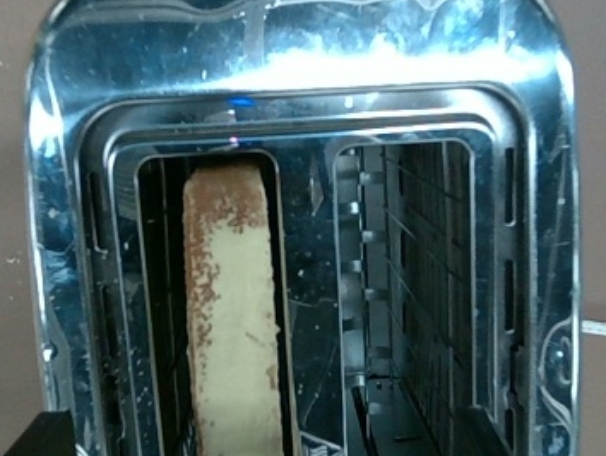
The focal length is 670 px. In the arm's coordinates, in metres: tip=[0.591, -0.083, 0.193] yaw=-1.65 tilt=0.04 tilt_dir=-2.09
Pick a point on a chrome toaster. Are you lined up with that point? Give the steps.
Chrome toaster: pixel (386, 67)
Going straight down, the gripper lands at: (265, 416)
Error right in the image ≈ 0.032 m
Error up in the image ≈ 0.087 m
Image right, in the arm's axes = (cos(yaw), sin(yaw)) = (cos(-1.65), sin(-1.65)) = (-0.079, -0.997)
Image up, in the arm's axes = (-sin(yaw), cos(yaw)) = (0.997, -0.079)
Move = error right × image right + error up × image up = 0.032 × (-0.079, -0.997) + 0.087 × (0.997, -0.079) = (0.084, -0.039) m
Target = tip + move = (0.591, -0.083) + (0.084, -0.039) = (0.675, -0.122) m
Distance to move = √(0.084² + (-0.039)²) = 0.093 m
Lined up (within 0.02 m)? 0.093 ≥ 0.02, so no
